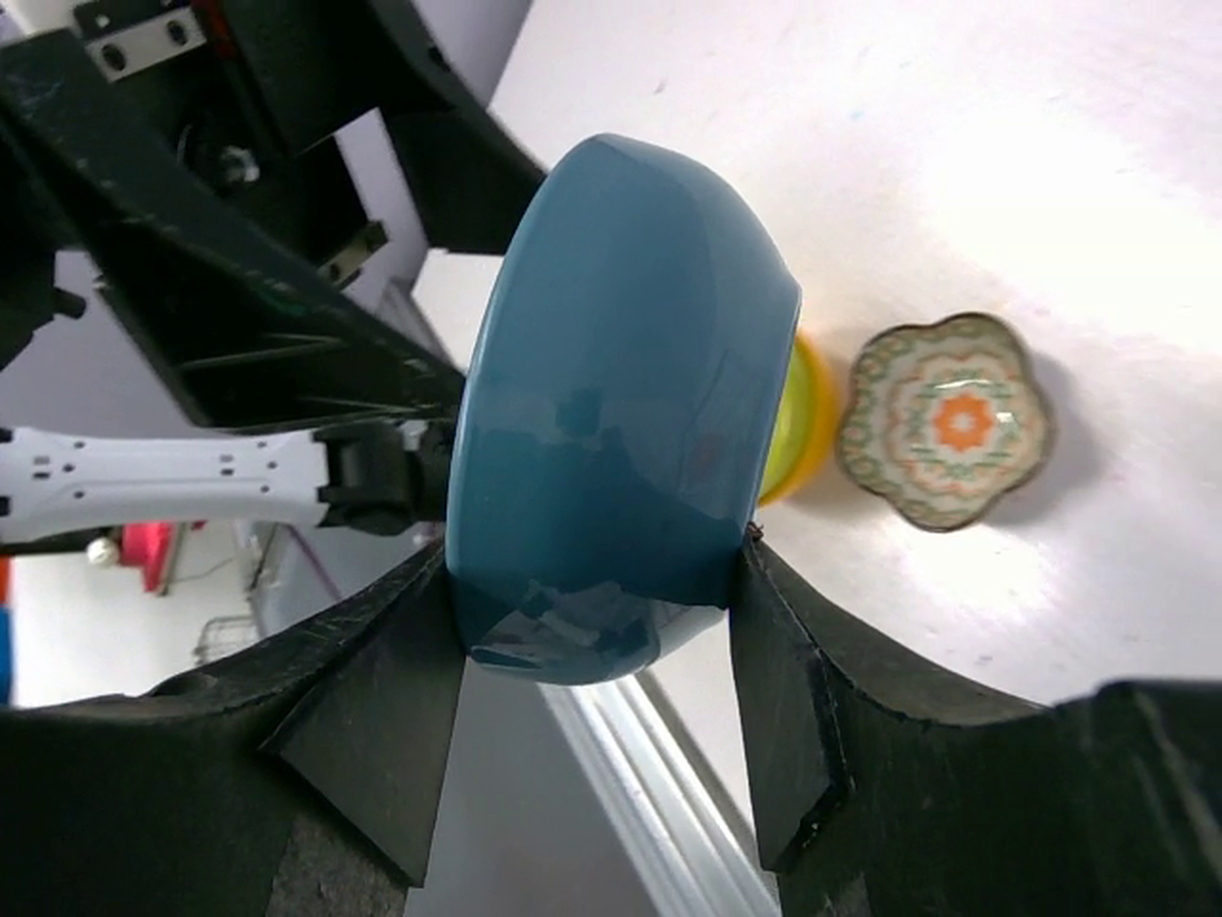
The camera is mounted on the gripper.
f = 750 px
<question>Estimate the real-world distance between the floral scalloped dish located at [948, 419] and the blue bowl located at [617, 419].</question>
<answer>0.301 m</answer>
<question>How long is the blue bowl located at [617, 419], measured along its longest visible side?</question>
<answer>0.097 m</answer>
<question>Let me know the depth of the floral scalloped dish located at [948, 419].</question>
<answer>0.368 m</answer>
